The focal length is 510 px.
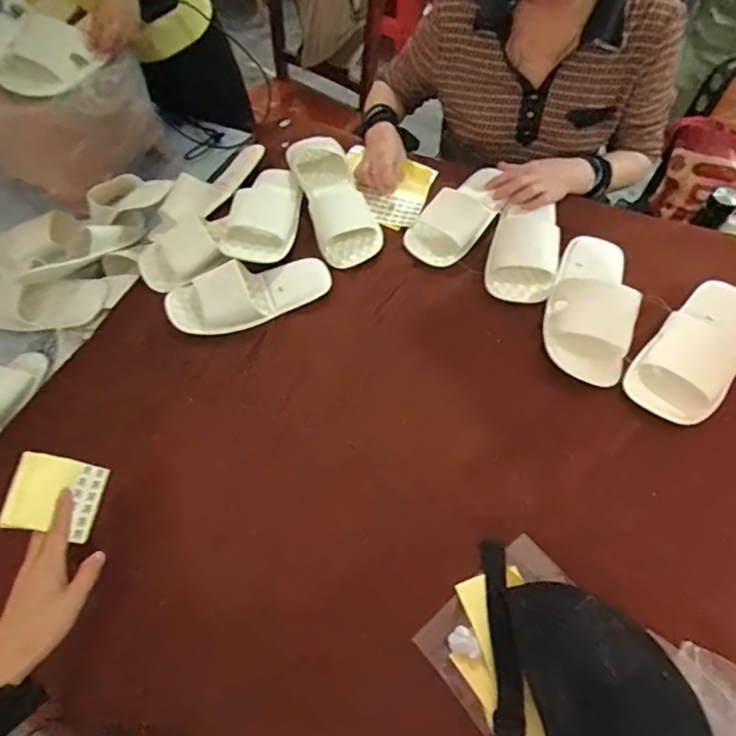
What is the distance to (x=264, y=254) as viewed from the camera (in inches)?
30.79

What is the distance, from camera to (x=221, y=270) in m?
0.764

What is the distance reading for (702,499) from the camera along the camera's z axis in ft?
2.058

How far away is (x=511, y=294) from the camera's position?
776 mm

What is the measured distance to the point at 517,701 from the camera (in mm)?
506

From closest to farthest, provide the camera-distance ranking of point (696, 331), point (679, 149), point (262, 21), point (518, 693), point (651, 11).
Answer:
point (518, 693) → point (696, 331) → point (651, 11) → point (679, 149) → point (262, 21)

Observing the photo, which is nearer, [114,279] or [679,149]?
[114,279]

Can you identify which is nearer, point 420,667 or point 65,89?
point 420,667

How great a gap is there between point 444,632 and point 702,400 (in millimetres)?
444

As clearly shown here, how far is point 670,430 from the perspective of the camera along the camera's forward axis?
67.4 cm

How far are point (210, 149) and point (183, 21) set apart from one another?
0.745 feet

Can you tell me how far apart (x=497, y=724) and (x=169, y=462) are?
45.4 cm

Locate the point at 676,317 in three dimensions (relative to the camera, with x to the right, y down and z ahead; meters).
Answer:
(0.426, -0.069, 0.709)

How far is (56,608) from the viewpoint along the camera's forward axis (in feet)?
1.548

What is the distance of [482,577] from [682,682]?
0.200 m

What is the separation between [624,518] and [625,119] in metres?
0.681

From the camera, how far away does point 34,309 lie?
0.813 meters

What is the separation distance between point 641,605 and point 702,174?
1053mm

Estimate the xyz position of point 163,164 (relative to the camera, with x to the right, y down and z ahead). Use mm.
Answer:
(-434, -432, 1089)

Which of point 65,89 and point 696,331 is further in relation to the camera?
point 65,89

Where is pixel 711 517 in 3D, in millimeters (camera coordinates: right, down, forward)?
(415, 180, 618)

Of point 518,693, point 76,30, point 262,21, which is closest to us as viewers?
point 518,693

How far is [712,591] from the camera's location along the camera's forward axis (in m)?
0.576
